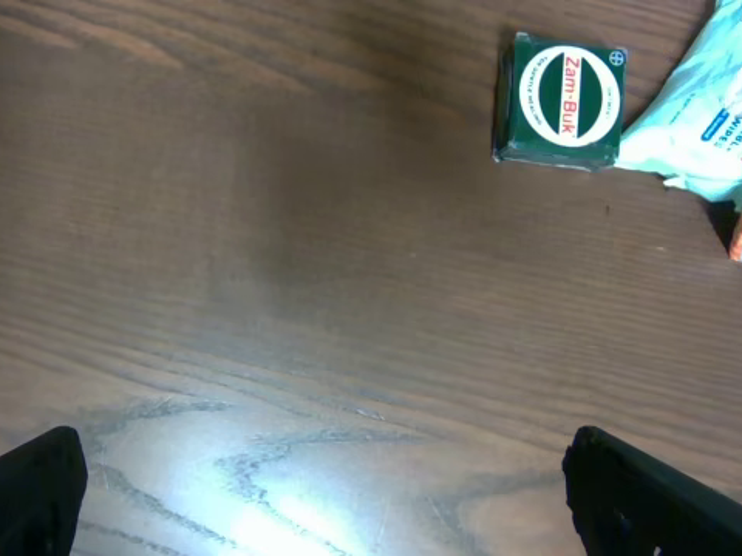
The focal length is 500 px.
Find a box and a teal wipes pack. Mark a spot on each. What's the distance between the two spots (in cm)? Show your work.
Box: at (561, 77), depth ≈ 26.2 cm
Teal wipes pack: at (741, 76), depth ≈ 26.2 cm
Gap in the image plane ≈ 9.5 cm
Depth gap = 26.2 − 26.2 = 0.0 cm
Straight-line distance = √(gap in the image plane² + depth gap²) = √(9.5² + 0.0²) = 9.5 cm
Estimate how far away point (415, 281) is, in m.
0.283
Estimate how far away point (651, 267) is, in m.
0.288
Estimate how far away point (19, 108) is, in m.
0.281
